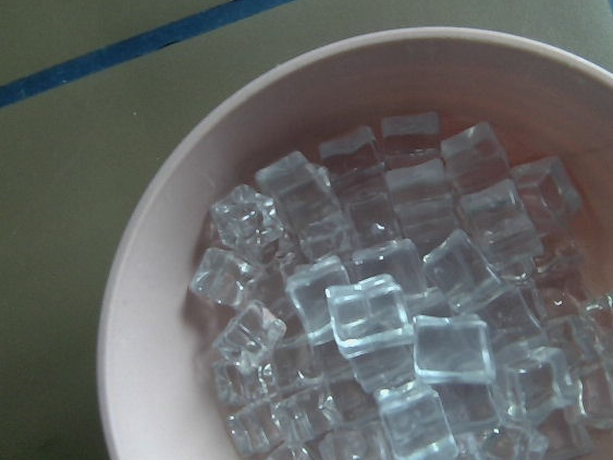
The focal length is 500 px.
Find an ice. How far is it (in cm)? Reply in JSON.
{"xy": [451, 346], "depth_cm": 18.4}
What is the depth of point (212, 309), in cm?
19.6
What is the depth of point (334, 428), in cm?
19.7
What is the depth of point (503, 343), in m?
0.189
